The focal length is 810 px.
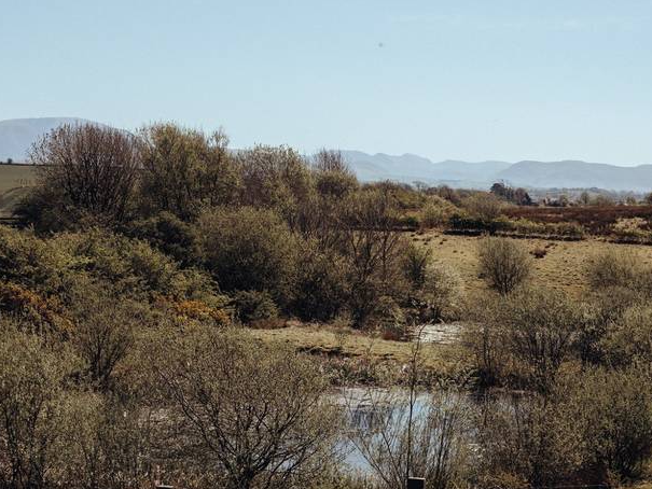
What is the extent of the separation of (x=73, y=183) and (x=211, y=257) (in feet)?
40.0

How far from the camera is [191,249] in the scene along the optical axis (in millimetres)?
50932

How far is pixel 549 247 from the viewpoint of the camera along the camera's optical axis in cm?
7330

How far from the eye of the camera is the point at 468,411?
2282cm

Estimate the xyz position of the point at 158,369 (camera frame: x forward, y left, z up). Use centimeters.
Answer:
(2150, 445, -334)

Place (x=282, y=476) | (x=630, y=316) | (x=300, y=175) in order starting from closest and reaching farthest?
(x=282, y=476)
(x=630, y=316)
(x=300, y=175)

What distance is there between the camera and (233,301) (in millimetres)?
47804

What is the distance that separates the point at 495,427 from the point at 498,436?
0.29 m

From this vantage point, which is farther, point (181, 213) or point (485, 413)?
point (181, 213)

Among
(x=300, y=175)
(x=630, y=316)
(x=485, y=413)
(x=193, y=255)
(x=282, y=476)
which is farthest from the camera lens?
(x=300, y=175)

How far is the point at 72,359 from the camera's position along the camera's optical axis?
21668mm

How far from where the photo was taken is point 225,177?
62409mm

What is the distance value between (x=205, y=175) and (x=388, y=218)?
14.1m

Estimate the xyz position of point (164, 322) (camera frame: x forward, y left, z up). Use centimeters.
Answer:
(2931, 586, -284)

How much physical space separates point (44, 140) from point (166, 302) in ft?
79.0

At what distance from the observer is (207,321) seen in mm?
33575

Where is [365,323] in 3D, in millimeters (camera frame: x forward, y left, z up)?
(52393, -2599, -5160)

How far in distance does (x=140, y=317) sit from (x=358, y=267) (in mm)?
25756

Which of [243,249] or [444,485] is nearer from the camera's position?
[444,485]

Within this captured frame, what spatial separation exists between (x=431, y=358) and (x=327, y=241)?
19.5 meters

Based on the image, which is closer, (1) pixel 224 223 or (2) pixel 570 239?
(1) pixel 224 223

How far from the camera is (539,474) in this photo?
73.9 ft

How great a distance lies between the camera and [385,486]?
21461mm
